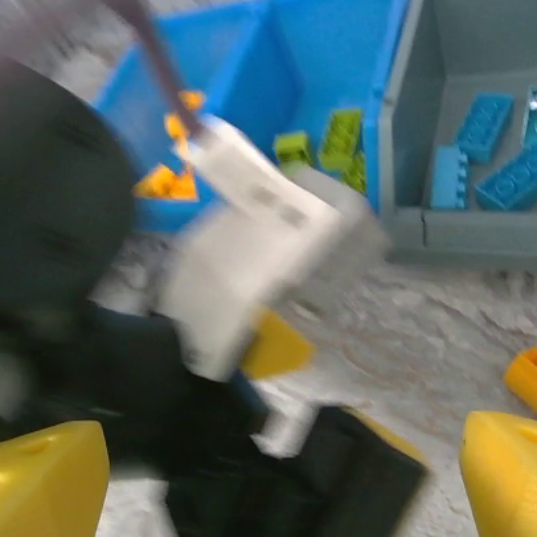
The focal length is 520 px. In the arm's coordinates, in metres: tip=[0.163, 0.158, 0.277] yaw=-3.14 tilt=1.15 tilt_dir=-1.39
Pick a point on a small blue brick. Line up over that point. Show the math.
Small blue brick: pixel (527, 179)
Going straight down, the gripper lands at: (395, 532)
Gap right in the image ~ 0.111 m
Gap up in the image ~ 0.253 m
Image right, in the arm's axes = (cos(yaw), sin(yaw)) = (cos(-3.14), sin(-3.14)) = (-1.000, -0.002)
Image up, in the arm's axes = (-sin(yaw), cos(yaw)) = (0.002, -1.000)
Move = gap right * image right + gap up * image up = 0.111 * (-1.000, -0.002) + 0.253 * (0.002, -1.000) = (-0.110, -0.253) m
Target = tip + move = (0.163, 0.158) + (-0.110, -0.253) = (0.053, -0.095) m
Distance to move = sqrt((-0.110)**2 + (-0.253)**2) = 0.276 m
Lined up to begin with (within 0.02 m)? 0.276 >= 0.02, so no
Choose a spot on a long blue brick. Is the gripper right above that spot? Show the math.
Long blue brick: pixel (450, 185)
Going straight down, the gripper lands at: (395, 532)
Gap right in the image ~ 0.055 m
Gap up in the image ~ 0.255 m
Image right, in the arm's axes = (cos(yaw), sin(yaw)) = (cos(-3.14), sin(-3.14)) = (-1.000, -0.002)
Image up, in the arm's axes = (-sin(yaw), cos(yaw)) = (0.002, -1.000)
Move = gap right * image right + gap up * image up = 0.055 * (-1.000, -0.002) + 0.255 * (0.002, -1.000) = (-0.054, -0.255) m
Target = tip + move = (0.163, 0.158) + (-0.054, -0.255) = (0.109, -0.097) m
Distance to move = sqrt((-0.054)**2 + (-0.255)**2) = 0.261 m
Lined up (within 0.02 m)? 0.261 >= 0.02, so no
